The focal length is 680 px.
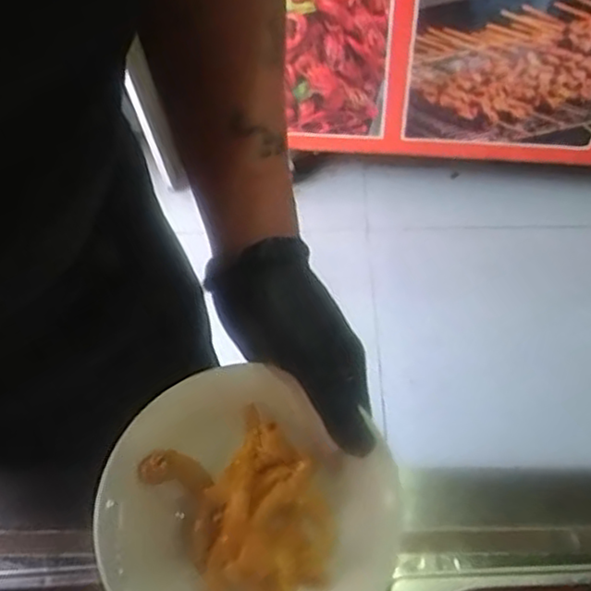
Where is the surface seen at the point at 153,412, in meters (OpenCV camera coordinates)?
(-0.084, 0.070, 0.409)

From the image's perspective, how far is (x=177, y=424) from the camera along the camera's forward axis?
0.414m

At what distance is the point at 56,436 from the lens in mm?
499

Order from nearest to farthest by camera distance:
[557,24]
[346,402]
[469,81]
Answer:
[346,402] < [557,24] < [469,81]

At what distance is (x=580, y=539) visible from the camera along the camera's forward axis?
17.88 inches

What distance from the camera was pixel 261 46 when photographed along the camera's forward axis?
39.3 centimetres

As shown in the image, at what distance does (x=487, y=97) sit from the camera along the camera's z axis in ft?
5.391

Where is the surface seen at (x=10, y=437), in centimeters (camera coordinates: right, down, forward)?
(-20.2, 10.1, 48.9)

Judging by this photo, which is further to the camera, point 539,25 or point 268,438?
point 539,25

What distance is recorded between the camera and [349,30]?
1510 millimetres

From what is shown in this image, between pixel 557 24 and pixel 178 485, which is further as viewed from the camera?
pixel 557 24

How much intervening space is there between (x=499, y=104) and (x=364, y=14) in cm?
41.8

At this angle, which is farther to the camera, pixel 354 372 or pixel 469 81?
pixel 469 81

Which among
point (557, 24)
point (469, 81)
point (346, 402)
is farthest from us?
point (469, 81)

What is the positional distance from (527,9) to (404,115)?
1.234 feet

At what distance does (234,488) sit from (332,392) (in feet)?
0.263

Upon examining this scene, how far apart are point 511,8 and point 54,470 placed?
1336 mm

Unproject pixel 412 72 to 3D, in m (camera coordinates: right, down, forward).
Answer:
(0.273, -0.520, 1.614)

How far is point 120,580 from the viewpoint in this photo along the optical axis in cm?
38.5

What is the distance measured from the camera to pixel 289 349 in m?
0.414

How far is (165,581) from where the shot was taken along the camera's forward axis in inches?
15.43

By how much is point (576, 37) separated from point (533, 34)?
0.293ft

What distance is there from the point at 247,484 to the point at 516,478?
213mm
